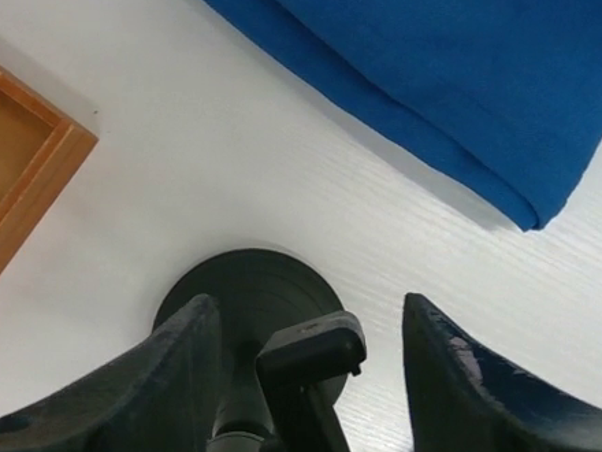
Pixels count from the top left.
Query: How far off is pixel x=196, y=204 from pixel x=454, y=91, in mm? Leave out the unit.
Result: 156
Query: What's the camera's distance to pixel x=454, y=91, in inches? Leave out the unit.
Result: 12.4
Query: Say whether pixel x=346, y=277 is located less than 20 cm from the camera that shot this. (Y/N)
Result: N
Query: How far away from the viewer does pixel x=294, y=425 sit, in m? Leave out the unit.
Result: 0.133
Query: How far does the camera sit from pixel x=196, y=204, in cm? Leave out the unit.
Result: 33.7
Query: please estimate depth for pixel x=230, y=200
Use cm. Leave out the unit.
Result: 33.9
